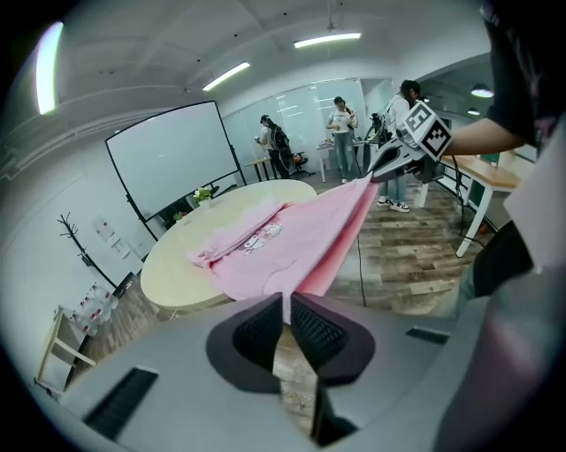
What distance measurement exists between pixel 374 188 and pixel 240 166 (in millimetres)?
4874

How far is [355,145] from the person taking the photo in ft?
6.978

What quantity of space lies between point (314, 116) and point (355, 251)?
3547 millimetres

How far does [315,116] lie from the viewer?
280.7cm

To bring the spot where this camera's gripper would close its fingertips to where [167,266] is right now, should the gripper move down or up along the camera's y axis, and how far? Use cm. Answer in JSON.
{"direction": "down", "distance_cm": 9.5}

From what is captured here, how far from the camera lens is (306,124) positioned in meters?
2.982

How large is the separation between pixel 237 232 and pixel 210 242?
0.347 feet

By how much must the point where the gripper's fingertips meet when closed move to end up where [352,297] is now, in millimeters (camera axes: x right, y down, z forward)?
(485, 443, 721)

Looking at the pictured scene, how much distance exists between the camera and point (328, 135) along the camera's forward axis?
301.4 cm

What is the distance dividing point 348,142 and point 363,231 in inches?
67.58

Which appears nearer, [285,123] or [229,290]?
[229,290]

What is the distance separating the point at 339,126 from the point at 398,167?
2.446 metres

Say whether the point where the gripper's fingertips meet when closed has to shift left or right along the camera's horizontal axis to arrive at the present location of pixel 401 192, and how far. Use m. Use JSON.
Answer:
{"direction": "right", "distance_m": 1.492}

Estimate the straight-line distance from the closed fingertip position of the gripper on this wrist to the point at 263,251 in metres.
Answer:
0.237

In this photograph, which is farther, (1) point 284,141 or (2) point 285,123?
(2) point 285,123

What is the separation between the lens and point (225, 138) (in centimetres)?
129.4

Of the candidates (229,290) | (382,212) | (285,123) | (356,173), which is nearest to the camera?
(229,290)

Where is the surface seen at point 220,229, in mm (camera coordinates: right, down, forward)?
(-245, 7, 489)

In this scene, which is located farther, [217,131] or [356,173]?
[356,173]

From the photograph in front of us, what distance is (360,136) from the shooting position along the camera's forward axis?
9.061 ft

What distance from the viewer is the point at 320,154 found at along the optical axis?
8.320 ft

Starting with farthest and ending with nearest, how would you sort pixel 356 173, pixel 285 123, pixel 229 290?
pixel 285 123 → pixel 356 173 → pixel 229 290

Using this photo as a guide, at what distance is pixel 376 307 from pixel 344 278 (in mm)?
323

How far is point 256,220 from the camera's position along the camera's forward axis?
46.6cm

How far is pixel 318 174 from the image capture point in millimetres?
3421

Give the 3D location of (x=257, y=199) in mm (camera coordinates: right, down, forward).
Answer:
(-139, -152, 697)

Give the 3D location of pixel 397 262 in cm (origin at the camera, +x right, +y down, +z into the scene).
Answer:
(94.8, 28.9, 89.2)
